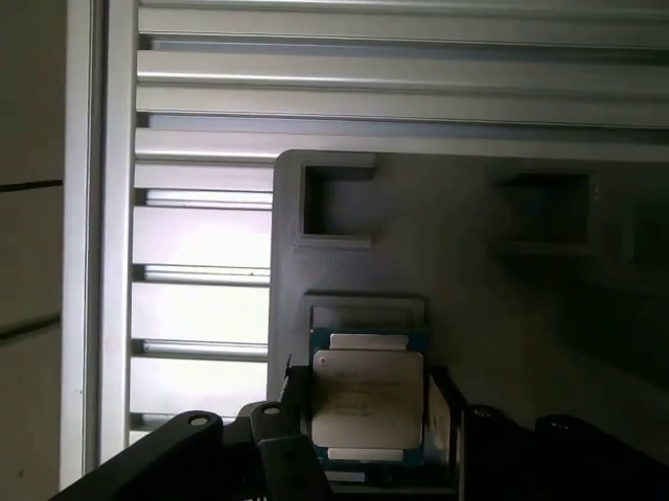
| the cpu near (368,401) distance to camera | 15.6 cm. |
| closer one (the spot at pixel (39,413), the spot at pixel (93,46)) | The spot at pixel (93,46). |
| depth reading for the spot at pixel (230,188) | 21.3 cm. |
| depth margin the spot at pixel (605,214) over the spot at pixel (584,187) | 3.5 cm. |
| camera-to-spot at pixel (236,105) distance | 21.1 cm. |
